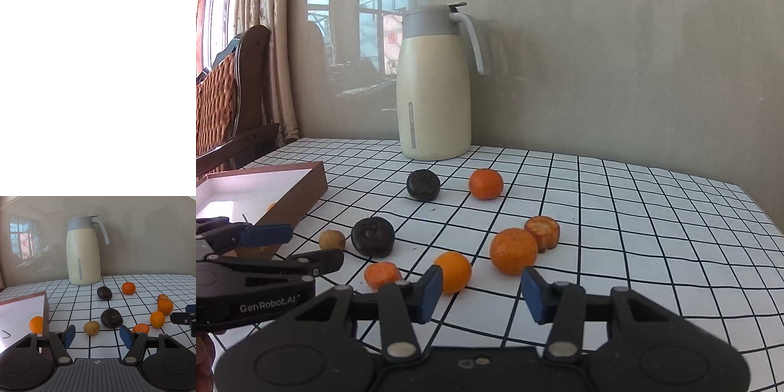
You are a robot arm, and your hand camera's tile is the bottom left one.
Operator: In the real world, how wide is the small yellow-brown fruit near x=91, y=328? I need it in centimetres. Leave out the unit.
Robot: 2.8
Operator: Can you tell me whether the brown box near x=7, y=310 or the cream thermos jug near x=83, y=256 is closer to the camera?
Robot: brown box
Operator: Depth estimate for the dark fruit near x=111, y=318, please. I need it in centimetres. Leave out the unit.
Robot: 20.6
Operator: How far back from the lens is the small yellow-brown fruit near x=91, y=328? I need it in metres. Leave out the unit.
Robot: 0.188
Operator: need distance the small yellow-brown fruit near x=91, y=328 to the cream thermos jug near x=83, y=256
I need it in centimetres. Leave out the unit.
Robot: 27.6
